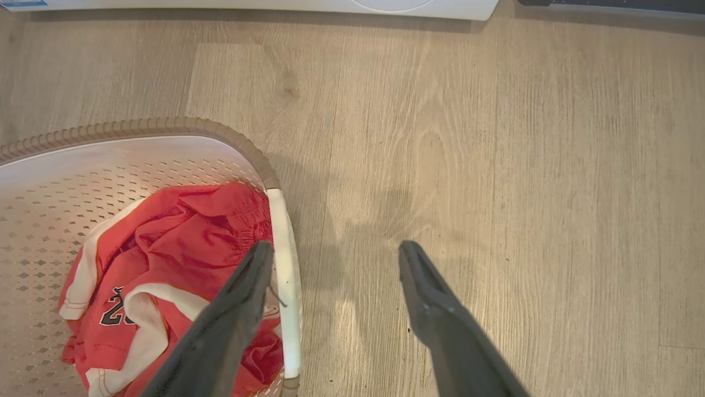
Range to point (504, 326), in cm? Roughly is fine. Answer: 32 cm.
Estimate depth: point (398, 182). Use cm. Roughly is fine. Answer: 35 cm.
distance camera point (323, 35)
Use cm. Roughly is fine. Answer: 37 cm.
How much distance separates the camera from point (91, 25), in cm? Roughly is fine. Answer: 38 cm.
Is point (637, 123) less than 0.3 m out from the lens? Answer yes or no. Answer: No.
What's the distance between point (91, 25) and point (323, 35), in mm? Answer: 314 mm.
